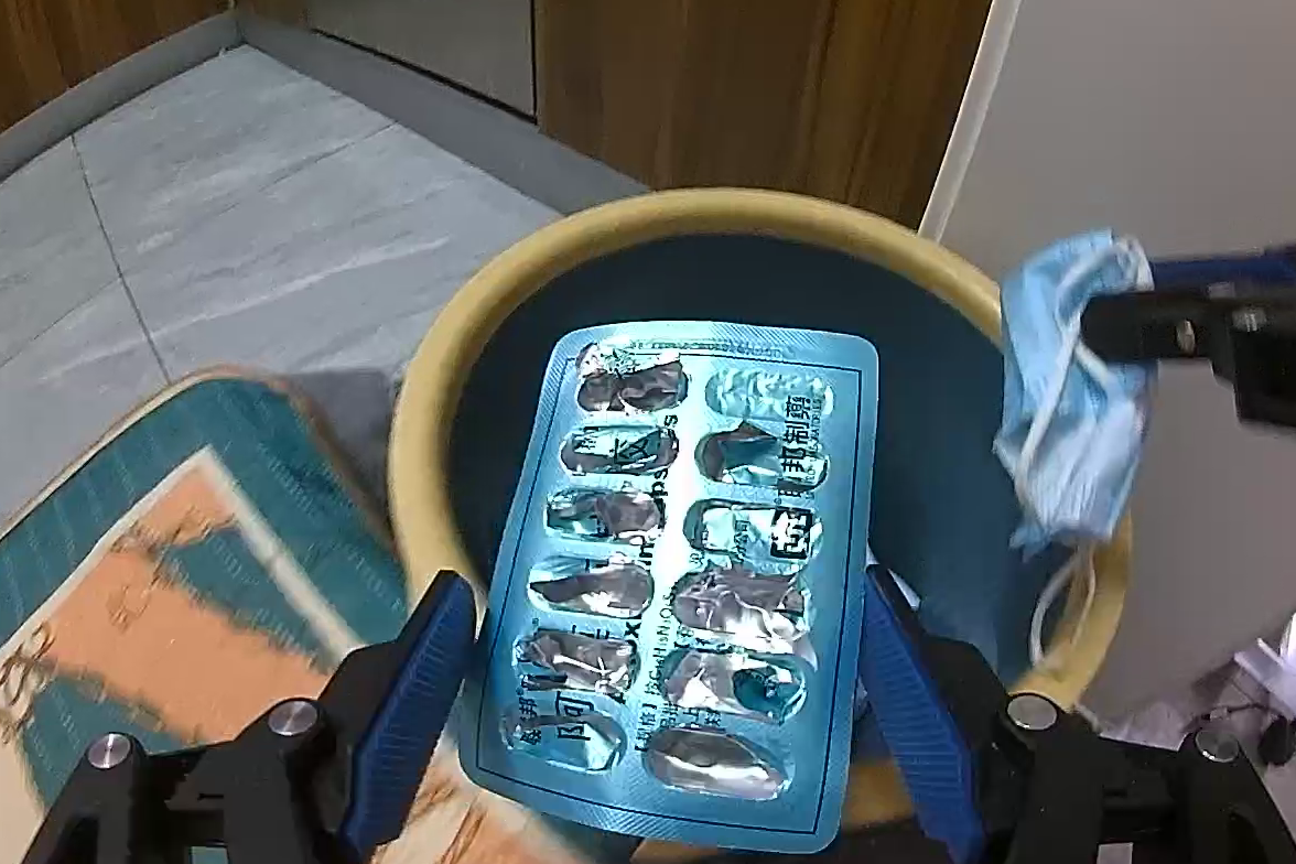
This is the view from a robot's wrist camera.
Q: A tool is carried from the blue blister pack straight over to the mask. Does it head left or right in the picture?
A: Right.
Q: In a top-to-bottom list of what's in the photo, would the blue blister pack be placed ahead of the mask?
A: No.
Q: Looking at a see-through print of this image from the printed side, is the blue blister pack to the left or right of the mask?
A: Left.
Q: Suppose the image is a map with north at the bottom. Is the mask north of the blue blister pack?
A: No.
